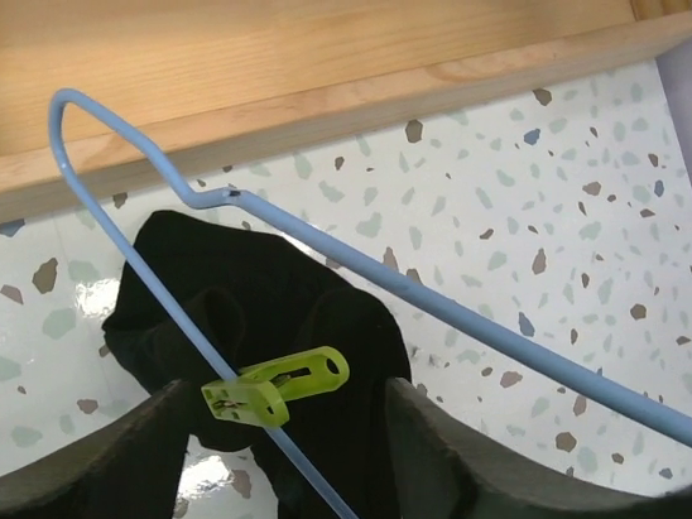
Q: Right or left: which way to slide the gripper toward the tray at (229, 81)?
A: Left.
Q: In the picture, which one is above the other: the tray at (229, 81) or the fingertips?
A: The tray at (229, 81).
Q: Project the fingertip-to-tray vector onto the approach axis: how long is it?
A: 23.9 cm.
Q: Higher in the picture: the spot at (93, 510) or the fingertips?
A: The fingertips.
